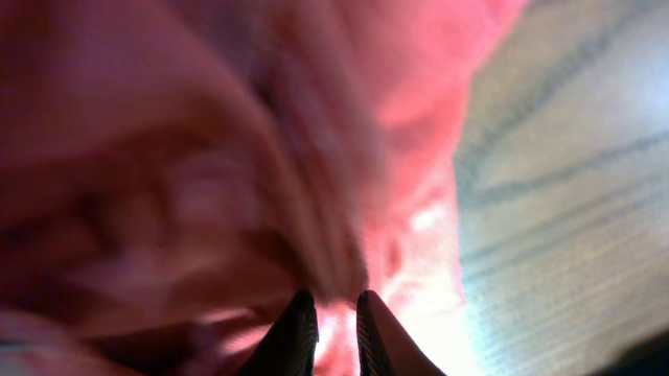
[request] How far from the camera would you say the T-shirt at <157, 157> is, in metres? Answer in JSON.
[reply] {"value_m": 0.102}
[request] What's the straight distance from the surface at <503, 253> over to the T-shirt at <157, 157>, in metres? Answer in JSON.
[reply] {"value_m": 0.138}
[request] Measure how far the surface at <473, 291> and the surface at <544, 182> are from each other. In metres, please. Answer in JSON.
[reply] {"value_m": 0.056}
